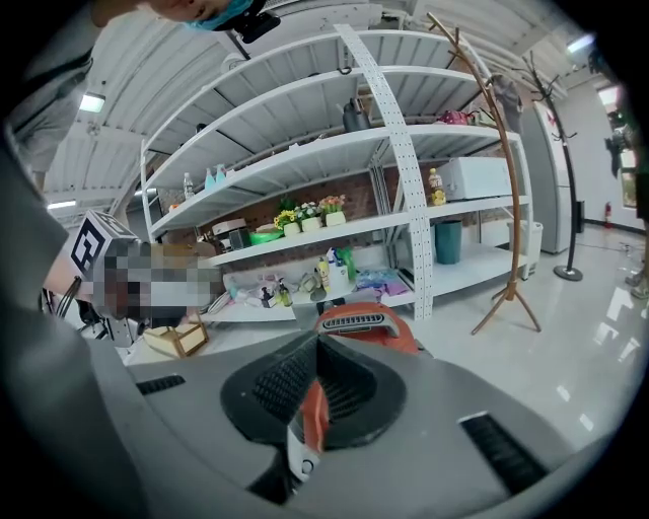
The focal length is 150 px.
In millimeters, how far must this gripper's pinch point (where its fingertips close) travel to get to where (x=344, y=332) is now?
191

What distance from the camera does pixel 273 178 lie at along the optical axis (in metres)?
0.98

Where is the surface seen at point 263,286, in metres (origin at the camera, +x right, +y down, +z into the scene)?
(-0.505, 0.229, 1.293)

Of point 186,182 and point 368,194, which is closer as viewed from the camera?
point 186,182

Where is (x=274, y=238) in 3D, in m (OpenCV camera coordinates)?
(-0.296, -0.137, 0.952)

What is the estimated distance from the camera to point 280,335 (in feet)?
3.17

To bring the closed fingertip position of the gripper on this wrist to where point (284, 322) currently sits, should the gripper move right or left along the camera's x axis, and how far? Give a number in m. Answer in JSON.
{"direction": "left", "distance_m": 0.268}

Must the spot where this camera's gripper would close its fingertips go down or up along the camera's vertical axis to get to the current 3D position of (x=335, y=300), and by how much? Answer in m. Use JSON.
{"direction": "down", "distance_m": 0.072}

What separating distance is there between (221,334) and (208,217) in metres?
1.16

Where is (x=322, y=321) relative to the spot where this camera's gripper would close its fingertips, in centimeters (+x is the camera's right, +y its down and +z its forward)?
(1.1, 5.9, 16.3)

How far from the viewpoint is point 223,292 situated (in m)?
1.40

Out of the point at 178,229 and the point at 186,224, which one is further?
the point at 178,229

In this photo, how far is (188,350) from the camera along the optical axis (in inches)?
32.17

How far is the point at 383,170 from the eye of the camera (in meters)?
1.14

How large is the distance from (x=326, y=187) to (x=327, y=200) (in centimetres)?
45.8

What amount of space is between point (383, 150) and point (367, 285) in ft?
2.78

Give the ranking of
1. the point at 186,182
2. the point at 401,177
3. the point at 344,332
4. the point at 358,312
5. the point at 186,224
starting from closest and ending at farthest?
the point at 344,332, the point at 358,312, the point at 401,177, the point at 186,182, the point at 186,224

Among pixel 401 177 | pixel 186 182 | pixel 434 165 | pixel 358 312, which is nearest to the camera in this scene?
pixel 358 312

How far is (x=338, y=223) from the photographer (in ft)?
3.14

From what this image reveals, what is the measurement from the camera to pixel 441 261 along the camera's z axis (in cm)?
95.3

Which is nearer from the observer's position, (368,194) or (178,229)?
(368,194)

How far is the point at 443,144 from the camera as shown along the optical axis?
2.444ft

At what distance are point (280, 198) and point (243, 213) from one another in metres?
0.44

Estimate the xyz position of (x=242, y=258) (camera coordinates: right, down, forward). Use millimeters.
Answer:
(-871, -14, 1616)

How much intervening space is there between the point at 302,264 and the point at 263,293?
526 millimetres

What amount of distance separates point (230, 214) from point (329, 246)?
1.11 metres

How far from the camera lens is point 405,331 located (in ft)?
0.81
